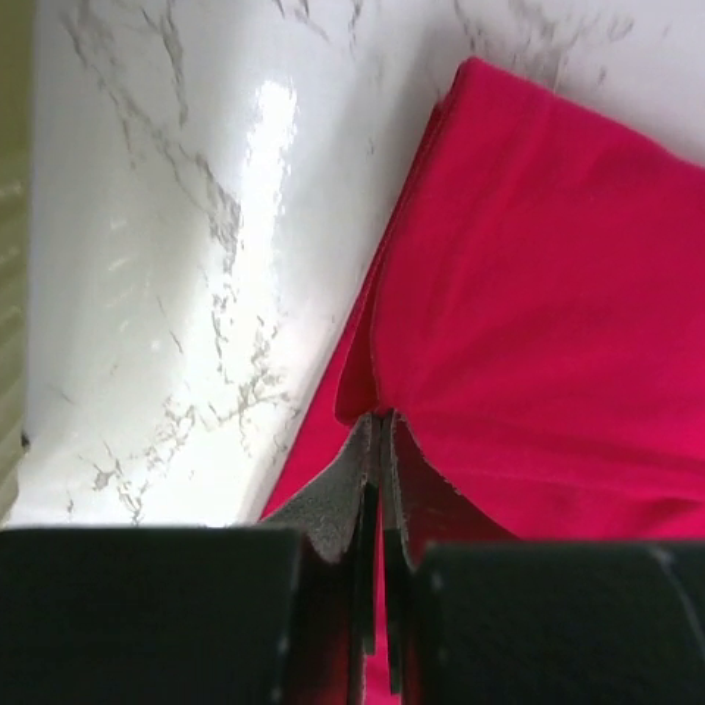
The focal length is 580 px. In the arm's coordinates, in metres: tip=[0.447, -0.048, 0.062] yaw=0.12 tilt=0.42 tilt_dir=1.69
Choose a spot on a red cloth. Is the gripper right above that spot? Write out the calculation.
Red cloth: at (602, 326)
Where the gripper would land: (381, 402)
Gap right in the picture ~ 0.063 m
Gap up in the picture ~ 0.018 m
Picture right, in the arm's axes = (cos(yaw), sin(yaw)) = (cos(0.12), sin(0.12)) = (0.993, 0.120)
Picture up, in the arm's axes = (-sin(yaw), cos(yaw)) = (-0.120, 0.993)
Move = gap right * picture right + gap up * picture up = 0.063 * (0.993, 0.120) + 0.018 * (-0.120, 0.993) = (0.060, 0.025) m
Goal = tip + move = (0.447, -0.048) + (0.060, 0.025) = (0.507, -0.023) m
Distance to move = sqrt(0.060**2 + 0.025**2) = 0.065 m
Lined up (within 0.02 m)? 0.065 >= 0.02, so no
